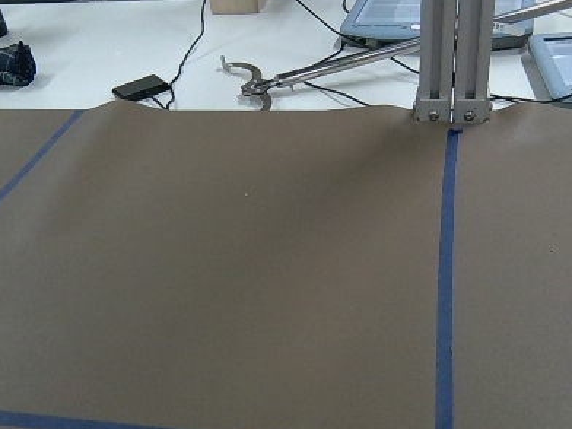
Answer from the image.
Say which is nearer to the lens: the spot at pixel x=375, y=329 or the spot at pixel x=329, y=24. the spot at pixel x=375, y=329
Say which is nearer to the lens: the spot at pixel x=407, y=283 or the spot at pixel x=72, y=28. the spot at pixel x=407, y=283
Say which is nearer to the lens: the spot at pixel x=352, y=289 or the spot at pixel x=145, y=92. the spot at pixel x=352, y=289
distance camera the spot at pixel x=358, y=286
A rough figure will do. ~466 millimetres
What's the straight distance from the spot at pixel x=352, y=289 over to the spot at pixel x=145, y=92? A rough figure will do. ~641 millimetres
How far off is the spot at pixel x=375, y=329 from the spot at pixel x=407, y=283? A rough figure will do. ~49 millimetres
How far are the spot at pixel x=358, y=286 and the spot at pixel x=329, y=24 from each other? A rough figure will do. ~810 millimetres
